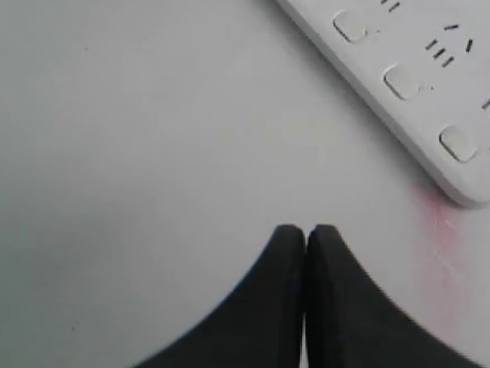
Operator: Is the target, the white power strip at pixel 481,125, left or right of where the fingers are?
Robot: right
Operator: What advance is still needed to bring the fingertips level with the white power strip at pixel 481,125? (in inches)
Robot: 6.1 inches
